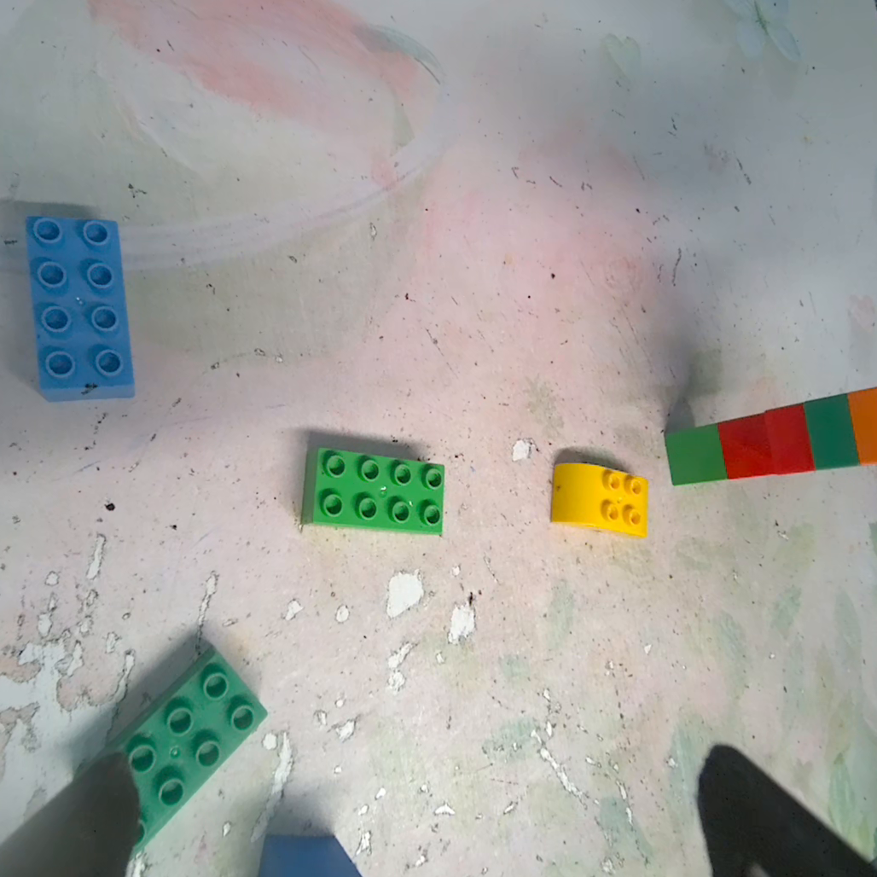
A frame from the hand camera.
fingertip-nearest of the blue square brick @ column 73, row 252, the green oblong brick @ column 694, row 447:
The blue square brick.
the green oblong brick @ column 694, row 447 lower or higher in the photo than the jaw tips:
Higher.
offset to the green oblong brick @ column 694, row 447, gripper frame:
Right: 16.8 cm, down: 7.8 cm and forward: 24.4 cm.
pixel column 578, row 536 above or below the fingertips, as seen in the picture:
Above.
